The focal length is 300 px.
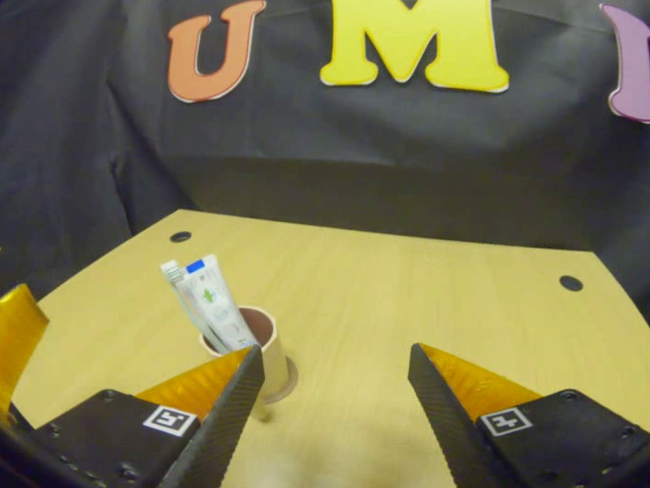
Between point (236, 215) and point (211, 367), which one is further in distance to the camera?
point (236, 215)

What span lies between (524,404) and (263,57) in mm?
639

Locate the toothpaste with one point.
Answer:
(214, 305)

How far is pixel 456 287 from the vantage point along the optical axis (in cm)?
46.4

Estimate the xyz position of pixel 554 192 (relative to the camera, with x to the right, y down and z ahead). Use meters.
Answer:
(0.434, -0.104, 0.423)

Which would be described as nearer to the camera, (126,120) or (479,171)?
(479,171)

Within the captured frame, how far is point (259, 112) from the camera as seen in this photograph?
519mm

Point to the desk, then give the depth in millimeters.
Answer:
(393, 292), 474 millimeters

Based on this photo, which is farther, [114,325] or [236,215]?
[236,215]

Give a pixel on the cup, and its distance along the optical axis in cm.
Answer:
(271,350), 28.9 cm

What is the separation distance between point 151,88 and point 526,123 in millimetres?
816

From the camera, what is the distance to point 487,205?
1.626 feet

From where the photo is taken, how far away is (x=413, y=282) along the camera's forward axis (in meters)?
0.489

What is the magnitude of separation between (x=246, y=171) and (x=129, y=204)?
425 mm

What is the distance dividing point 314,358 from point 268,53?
1.974 feet

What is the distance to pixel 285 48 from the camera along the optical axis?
43.8 cm

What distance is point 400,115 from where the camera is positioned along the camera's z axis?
0.444m

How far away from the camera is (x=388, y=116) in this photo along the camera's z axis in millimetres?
452

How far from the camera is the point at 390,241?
2.004 feet

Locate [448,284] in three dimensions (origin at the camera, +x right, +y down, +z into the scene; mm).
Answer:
(214, 83, 475)
